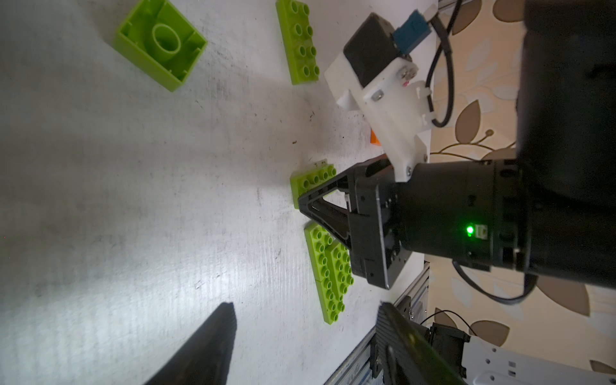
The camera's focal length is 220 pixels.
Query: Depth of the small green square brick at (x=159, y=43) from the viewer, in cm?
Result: The small green square brick at (x=159, y=43) sits about 11.6 cm away.
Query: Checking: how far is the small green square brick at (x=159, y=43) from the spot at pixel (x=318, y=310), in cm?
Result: Roughly 27.2 cm.
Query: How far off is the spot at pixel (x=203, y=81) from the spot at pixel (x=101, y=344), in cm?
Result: About 15.9 cm.
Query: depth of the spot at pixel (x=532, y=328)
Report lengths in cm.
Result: The camera is 53.8 cm from the spot at pixel (x=532, y=328).
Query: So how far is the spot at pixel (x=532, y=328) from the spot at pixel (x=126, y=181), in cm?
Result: The distance is about 85.4 cm.
